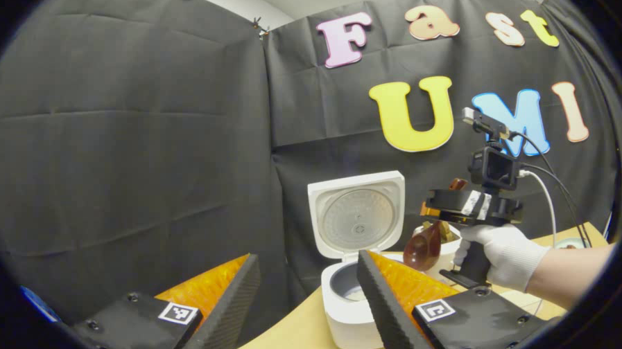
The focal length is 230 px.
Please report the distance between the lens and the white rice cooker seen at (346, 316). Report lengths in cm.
Roughly 39.0 centimeters
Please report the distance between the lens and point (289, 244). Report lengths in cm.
Roughly 122.4 centimeters
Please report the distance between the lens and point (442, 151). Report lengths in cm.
Roughly 83.0 centimeters
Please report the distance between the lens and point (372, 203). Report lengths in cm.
Roughly 60.7 centimeters
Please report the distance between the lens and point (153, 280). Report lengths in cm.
Roughly 55.4 centimeters
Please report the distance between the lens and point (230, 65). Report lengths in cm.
Roughly 97.2 centimeters
